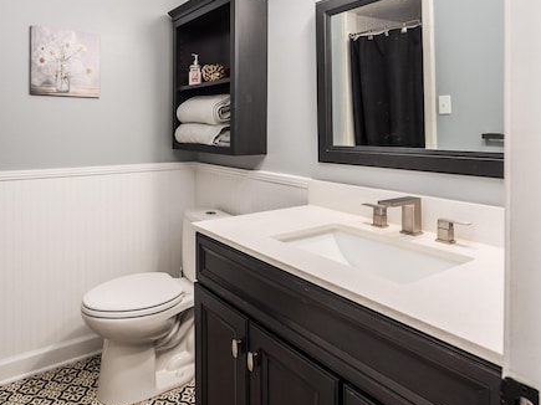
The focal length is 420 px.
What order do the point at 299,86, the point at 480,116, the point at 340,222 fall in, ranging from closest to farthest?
the point at 480,116 < the point at 340,222 < the point at 299,86

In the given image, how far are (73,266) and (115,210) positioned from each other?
0.36 m

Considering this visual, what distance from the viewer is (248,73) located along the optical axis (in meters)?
1.91

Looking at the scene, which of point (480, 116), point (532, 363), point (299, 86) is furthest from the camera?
point (299, 86)

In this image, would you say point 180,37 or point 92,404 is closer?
point 92,404

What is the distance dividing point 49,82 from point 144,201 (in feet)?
2.68

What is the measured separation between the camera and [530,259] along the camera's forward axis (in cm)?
42

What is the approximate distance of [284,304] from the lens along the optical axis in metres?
1.08

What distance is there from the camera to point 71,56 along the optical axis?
1998 mm

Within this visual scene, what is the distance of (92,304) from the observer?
176cm

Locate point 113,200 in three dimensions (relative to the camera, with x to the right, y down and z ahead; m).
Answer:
(-0.87, -0.01, 2.26)

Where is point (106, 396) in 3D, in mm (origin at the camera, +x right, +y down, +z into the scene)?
(-734, 865, 1857)

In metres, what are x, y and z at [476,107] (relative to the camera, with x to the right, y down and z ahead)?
(0.59, -0.28, 1.28)

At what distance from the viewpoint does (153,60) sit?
91.3 inches

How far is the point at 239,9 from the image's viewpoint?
1.85m

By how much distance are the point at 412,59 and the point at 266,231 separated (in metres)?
0.75

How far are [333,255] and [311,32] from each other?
0.93 meters

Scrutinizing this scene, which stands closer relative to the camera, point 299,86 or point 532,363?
point 532,363

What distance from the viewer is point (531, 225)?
42cm

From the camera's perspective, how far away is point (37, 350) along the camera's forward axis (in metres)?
2.06

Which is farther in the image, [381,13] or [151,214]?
[151,214]

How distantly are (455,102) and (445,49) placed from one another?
0.56 ft

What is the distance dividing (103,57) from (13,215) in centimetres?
93
